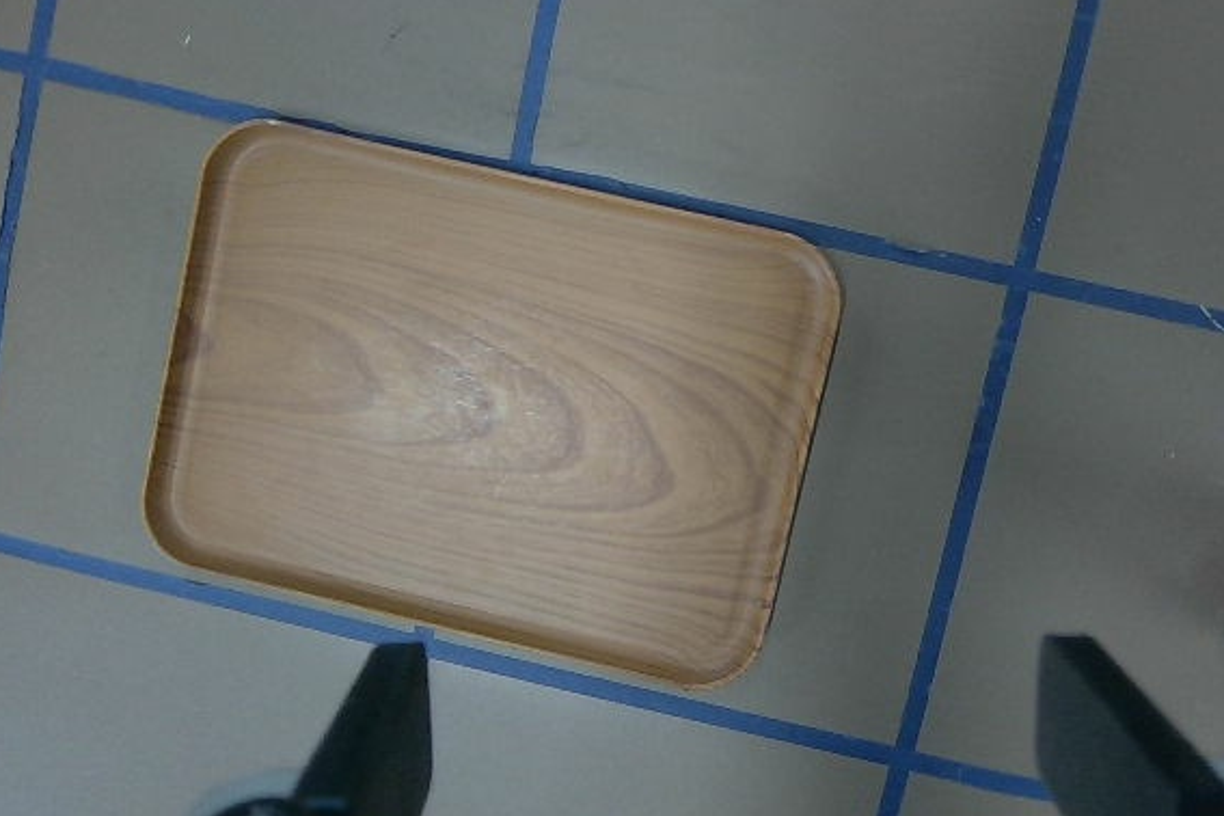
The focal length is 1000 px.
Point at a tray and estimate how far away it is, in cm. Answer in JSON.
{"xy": [478, 400], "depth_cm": 49.0}
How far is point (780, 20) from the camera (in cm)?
47.2
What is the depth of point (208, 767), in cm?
51.2
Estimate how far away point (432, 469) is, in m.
0.494
